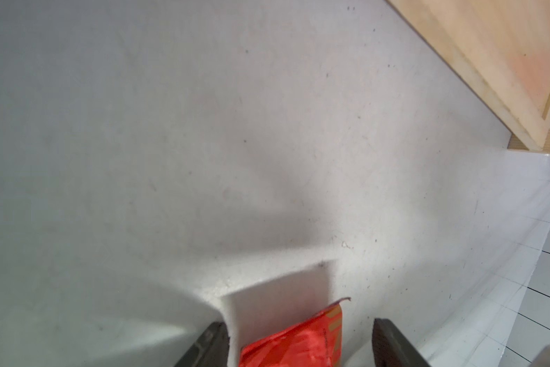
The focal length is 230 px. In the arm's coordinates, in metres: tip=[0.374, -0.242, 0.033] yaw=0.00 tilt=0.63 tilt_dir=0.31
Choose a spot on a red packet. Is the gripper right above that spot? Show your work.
Red packet: at (289, 365)
Where the gripper would land: (272, 304)
Error right in the image ~ 0.001 m
Error up in the image ~ -0.022 m
Image right, in the arm's axes = (cos(yaw), sin(yaw)) = (cos(0.00), sin(0.00)) = (1.000, 0.000)
Image up, in the arm's axes = (-sin(yaw), cos(yaw)) = (0.000, 1.000)
Move = error right * image right + error up * image up = 0.001 * (1.000, 0.000) + (-0.022) * (0.000, 1.000) = (0.001, -0.022) m
Goal = tip + move = (0.374, -0.242) + (0.001, -0.022) = (0.375, -0.264) m
Distance to move = sqrt(0.001**2 + (-0.022)**2) = 0.022 m
Lined up (within 0.02 m)? 0.022 >= 0.02, so no
